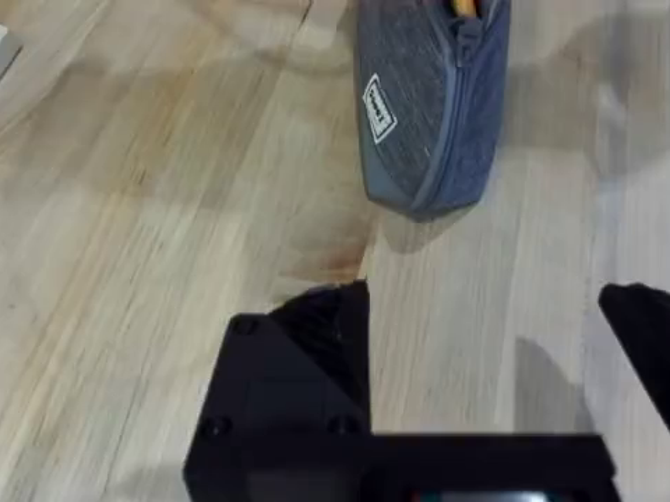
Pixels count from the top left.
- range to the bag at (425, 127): 269 millimeters
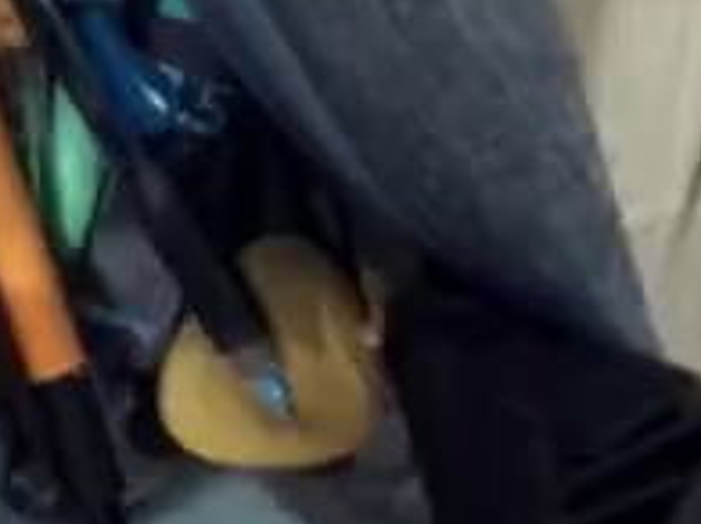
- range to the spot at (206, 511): 233 millimeters
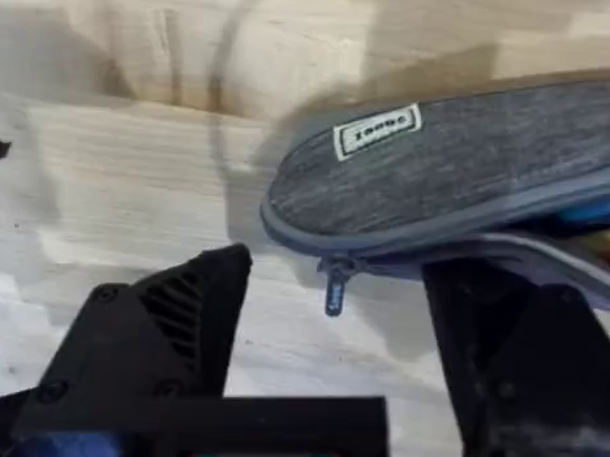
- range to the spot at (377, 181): 174 millimeters
